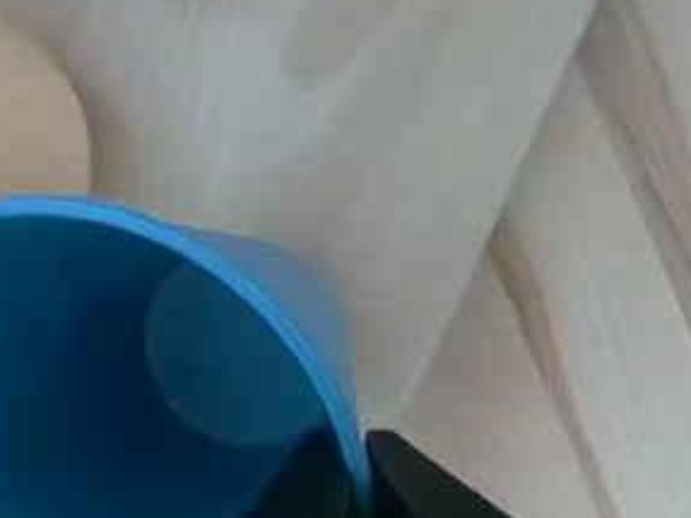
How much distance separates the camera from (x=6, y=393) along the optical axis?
0.442 feet

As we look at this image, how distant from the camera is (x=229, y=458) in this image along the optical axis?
176mm

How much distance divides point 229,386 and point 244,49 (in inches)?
3.80

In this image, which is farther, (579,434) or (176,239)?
(579,434)

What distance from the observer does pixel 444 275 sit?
215 millimetres

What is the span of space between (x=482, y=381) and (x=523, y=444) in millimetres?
24

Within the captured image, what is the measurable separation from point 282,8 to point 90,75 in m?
0.059

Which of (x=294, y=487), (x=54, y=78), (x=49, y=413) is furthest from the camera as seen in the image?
(x=54, y=78)

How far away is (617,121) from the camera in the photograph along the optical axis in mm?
253

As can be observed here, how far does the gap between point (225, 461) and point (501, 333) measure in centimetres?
11.4

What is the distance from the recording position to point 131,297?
0.170 m

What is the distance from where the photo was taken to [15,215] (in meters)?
0.101

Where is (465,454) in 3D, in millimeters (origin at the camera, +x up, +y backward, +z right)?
(-65, -256, 39)

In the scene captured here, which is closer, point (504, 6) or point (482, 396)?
point (504, 6)

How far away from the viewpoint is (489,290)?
25.6 cm

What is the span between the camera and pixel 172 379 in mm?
183

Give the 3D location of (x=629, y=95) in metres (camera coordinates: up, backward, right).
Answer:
(0.050, -0.252, 0.087)

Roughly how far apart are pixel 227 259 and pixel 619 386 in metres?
0.192

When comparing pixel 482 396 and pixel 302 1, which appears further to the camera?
pixel 482 396

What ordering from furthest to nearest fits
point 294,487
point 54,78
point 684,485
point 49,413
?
point 684,485 → point 54,78 → point 49,413 → point 294,487

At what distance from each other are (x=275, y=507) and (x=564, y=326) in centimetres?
19.2

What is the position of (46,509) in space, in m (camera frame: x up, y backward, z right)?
(-0.045, -0.134, -0.054)

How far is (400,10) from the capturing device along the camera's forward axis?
21.7 cm
